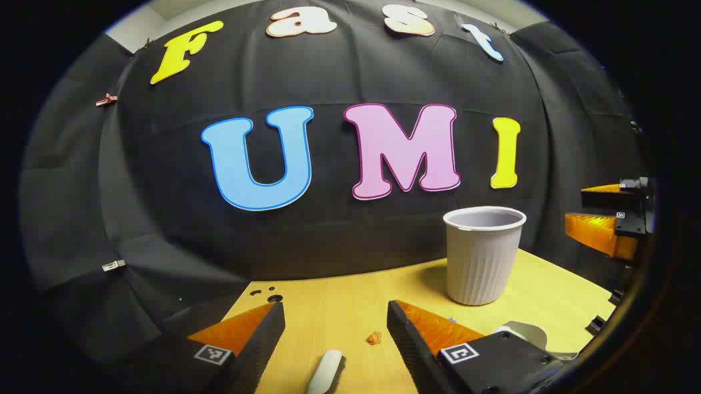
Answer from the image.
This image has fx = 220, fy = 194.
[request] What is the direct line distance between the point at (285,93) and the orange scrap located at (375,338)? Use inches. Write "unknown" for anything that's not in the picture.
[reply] 28.2 inches.
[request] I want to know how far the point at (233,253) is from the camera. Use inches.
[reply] 22.6 inches.
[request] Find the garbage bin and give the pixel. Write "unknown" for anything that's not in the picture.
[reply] (482,253)
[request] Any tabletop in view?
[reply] Yes.
